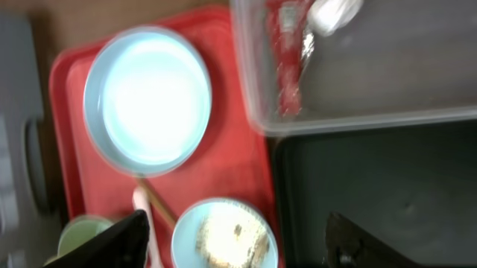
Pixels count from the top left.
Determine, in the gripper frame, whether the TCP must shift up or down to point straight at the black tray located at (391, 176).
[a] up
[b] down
[b] down
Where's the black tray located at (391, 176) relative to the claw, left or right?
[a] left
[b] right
[b] right
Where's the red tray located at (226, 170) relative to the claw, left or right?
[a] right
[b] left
[b] left
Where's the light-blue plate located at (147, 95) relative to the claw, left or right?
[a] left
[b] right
[a] left
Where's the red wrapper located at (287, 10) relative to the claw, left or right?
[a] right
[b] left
[a] right
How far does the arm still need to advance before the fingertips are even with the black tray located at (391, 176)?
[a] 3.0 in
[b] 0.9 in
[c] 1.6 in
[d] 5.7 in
[d] 5.7 in
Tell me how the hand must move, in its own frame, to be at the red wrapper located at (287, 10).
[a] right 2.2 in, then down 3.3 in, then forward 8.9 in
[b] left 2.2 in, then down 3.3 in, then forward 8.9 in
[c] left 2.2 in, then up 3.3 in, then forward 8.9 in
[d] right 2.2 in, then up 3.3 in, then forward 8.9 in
[d] right 2.2 in, then up 3.3 in, then forward 8.9 in
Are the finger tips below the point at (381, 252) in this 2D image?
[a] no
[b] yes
[a] no
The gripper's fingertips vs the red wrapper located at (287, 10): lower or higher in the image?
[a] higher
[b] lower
[b] lower
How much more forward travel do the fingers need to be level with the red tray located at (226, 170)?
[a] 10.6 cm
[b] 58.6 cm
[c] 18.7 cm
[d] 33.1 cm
[c] 18.7 cm
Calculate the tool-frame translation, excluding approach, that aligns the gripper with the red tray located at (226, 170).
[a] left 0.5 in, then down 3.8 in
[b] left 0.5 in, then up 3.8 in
[a] left 0.5 in, then down 3.8 in
